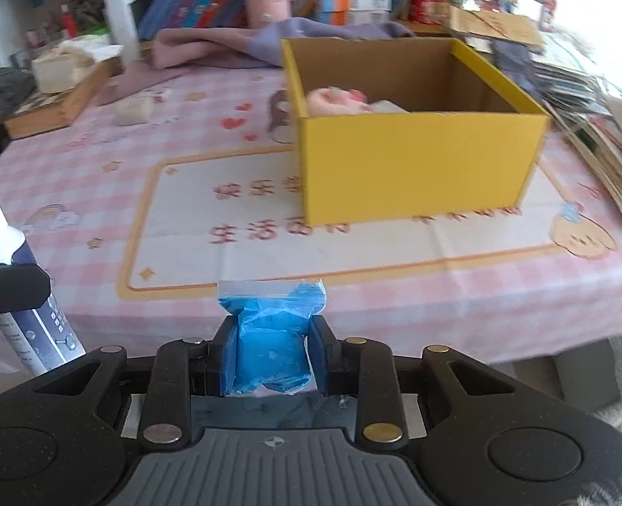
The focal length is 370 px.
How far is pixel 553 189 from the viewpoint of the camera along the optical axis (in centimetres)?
40.1

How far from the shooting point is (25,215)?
15.14 inches

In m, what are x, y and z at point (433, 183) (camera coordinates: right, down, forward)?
(0.116, -0.064, 0.336)

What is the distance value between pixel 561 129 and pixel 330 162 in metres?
0.451

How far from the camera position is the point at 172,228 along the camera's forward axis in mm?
363

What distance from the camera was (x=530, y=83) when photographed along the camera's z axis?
1.632ft

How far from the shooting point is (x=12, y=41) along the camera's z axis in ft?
2.143

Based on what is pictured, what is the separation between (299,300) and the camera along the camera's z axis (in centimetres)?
13.3

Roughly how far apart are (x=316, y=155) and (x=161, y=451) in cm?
27.2

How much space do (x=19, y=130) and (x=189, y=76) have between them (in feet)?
1.142

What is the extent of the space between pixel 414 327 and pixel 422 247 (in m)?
0.076

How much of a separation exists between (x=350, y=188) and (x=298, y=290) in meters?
0.210

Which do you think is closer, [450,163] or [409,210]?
[450,163]

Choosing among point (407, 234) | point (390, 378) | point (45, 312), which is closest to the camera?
point (390, 378)

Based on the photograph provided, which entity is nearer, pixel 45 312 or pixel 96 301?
pixel 45 312

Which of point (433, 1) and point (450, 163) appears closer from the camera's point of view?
point (450, 163)

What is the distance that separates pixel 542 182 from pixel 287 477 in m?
0.486

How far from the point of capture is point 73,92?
1.737 ft

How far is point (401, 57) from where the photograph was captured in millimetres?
440

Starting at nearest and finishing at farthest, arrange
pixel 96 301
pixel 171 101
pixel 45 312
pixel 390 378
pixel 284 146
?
1. pixel 390 378
2. pixel 45 312
3. pixel 96 301
4. pixel 284 146
5. pixel 171 101

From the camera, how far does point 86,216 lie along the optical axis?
14.92 inches

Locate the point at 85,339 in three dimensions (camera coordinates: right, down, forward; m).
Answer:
(-0.220, 0.088, 0.316)

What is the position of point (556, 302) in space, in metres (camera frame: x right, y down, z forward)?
(0.253, 0.053, 0.324)
